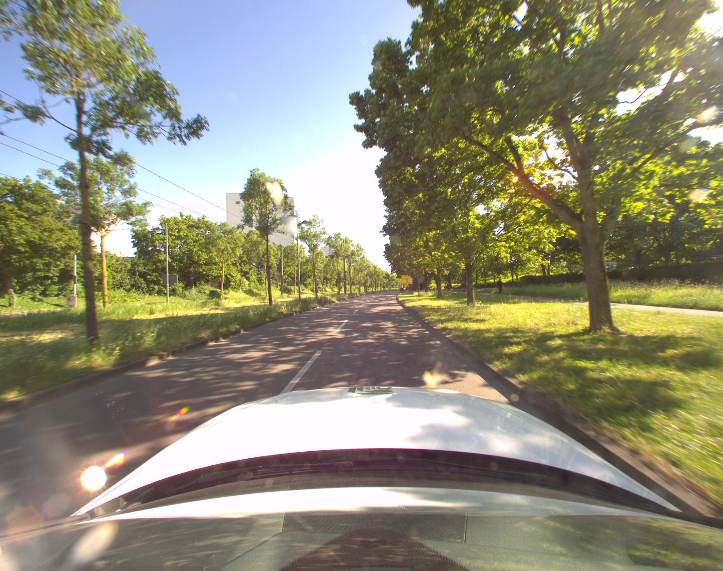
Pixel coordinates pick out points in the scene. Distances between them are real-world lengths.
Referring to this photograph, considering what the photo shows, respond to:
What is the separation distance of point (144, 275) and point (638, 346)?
152 feet

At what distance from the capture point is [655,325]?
7.46 metres

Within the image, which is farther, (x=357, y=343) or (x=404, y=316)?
(x=404, y=316)

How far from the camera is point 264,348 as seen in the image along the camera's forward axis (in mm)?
6858

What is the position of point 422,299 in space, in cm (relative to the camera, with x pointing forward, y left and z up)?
(2532, -525, -141)

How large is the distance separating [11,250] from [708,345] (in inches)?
1626

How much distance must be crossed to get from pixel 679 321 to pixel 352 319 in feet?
35.4

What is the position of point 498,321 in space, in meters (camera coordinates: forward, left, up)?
(9.60, -4.69, -1.31)

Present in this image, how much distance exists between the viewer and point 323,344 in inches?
287

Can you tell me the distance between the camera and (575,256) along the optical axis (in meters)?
41.6

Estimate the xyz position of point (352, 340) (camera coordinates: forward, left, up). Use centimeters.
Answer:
(778, 40, -159)

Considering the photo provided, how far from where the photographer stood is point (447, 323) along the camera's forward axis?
9.22 meters

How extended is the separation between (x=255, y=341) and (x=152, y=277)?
37.4 metres

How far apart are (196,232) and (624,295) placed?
46977 mm

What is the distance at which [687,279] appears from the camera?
22.1 meters

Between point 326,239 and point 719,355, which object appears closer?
point 719,355

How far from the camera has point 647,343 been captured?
5457mm

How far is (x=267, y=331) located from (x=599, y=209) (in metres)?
11.2

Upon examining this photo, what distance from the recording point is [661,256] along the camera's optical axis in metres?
32.2

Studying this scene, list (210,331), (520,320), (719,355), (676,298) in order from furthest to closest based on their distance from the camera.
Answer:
(676,298) > (520,320) > (210,331) > (719,355)

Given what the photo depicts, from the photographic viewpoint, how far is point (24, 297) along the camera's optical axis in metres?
23.7

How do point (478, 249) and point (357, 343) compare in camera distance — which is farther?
point (478, 249)

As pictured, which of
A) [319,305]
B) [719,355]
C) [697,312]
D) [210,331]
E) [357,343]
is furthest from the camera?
[319,305]
